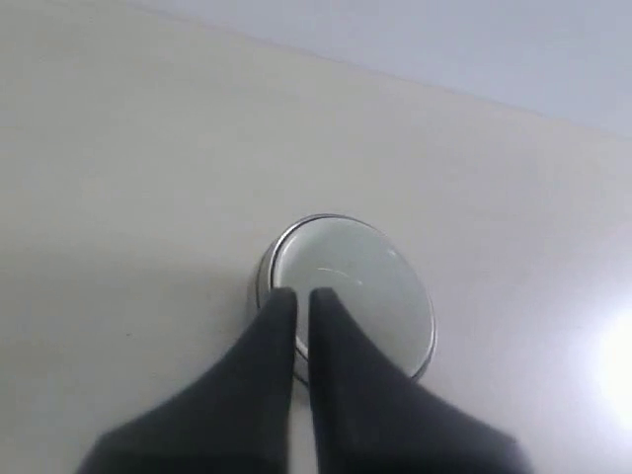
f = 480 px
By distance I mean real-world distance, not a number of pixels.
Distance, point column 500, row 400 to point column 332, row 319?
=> 42.7 cm
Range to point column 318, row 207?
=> 49.4 cm
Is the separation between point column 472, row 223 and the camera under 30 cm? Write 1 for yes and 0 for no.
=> 0
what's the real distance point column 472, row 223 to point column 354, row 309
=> 27.0 cm
